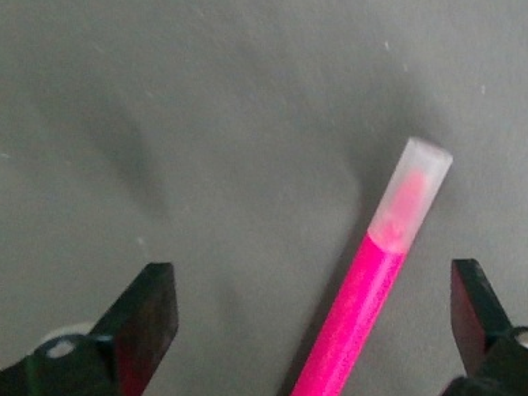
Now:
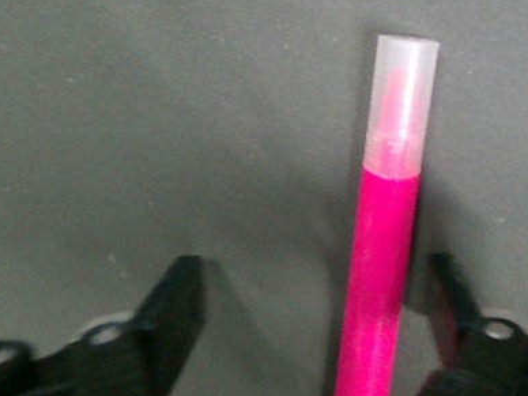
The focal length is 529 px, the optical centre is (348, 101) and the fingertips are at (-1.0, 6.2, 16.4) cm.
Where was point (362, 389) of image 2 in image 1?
out of view
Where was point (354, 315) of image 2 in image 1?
[327, 342]
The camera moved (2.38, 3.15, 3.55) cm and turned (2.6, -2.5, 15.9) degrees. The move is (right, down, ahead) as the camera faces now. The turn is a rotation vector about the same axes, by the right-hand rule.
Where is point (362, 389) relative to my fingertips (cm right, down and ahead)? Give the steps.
Same point in image 1: out of view, so can't triangulate
Depth ≈ 14.8 cm
Right of the camera = (x − centre x) × depth / focal length = (362 − 348) × 14.8 / 529 = 0.4 cm
Down from the camera = (y − centre y) × depth / focal length = (389 − 101) × 14.8 / 529 = 8.1 cm
From the fingertips = (right, down, depth) − fingertips = (0.4, 8.1, 14.8) − (-1.0, 6.2, 16.4) = (1.4, 1.9, -1.6) cm
Would closing now pinch that exact spot? no
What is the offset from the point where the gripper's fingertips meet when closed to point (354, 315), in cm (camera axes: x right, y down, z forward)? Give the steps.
Same point in image 1: (327, 342)
Lens distortion: small
Without the rotation = (327, 342) rotated by (-2.6, 2.5, -15.9) degrees = (421, 365)
Parallax in x = 421 − 354 = 67 px
Pixels from centre = 421 − 348 = 73 px
Depth = (focal length × move right − pixels from centre × move ahead) / parallax = (529 × 2.38 − 73 × 3.55) / 67 = (1259.02 − 259.15) / 67 = 999.87 / 67 = 14.9 cm
Right of the camera = (x − centre x) × depth / focal length = (354 − 348) × 14.9 / 529 = 0.2 cm
Down from the camera = (y − centre y) × depth / focal length = (315 − 101) × 14.9 / 529 = 6.0 cm
From the fingertips = (right, down, depth) − fingertips = (0.2, 6.0, 14.9) − (-1.0, 6.2, 16.4) = (1.2, -0.2, -1.5) cm
Would closing now pinch that exact spot? yes
